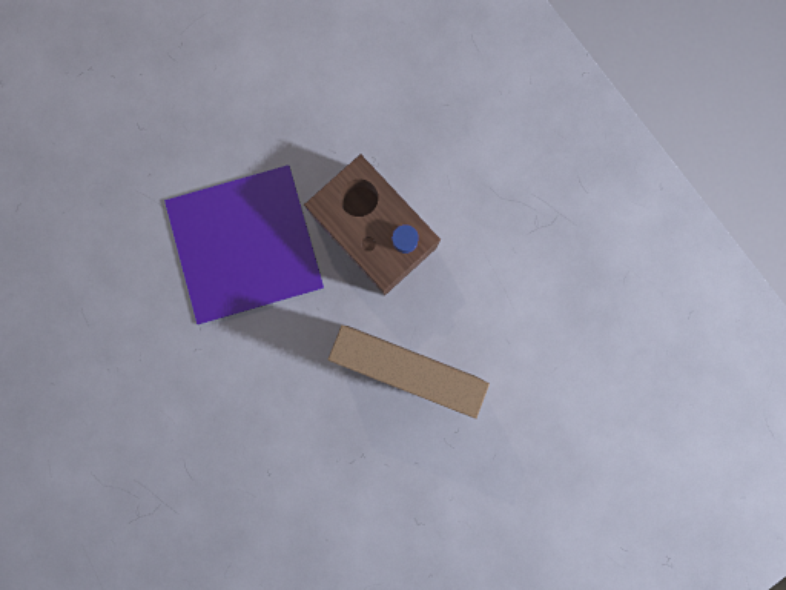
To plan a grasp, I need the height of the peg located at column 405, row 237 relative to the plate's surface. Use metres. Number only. 0.011
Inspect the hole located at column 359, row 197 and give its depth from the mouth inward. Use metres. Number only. 0.019
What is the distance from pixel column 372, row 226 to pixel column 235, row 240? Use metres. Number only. 0.103
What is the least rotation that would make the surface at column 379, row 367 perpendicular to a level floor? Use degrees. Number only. 90
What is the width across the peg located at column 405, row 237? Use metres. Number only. 0.016
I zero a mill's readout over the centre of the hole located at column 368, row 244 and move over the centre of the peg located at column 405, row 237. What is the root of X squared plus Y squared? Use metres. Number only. 0.023
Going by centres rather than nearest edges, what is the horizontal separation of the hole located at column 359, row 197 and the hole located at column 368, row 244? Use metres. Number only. 0.030
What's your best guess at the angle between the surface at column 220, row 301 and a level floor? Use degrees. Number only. 0
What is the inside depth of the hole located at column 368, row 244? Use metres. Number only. 0.003
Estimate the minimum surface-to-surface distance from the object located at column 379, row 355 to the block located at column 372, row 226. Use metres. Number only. 0.029
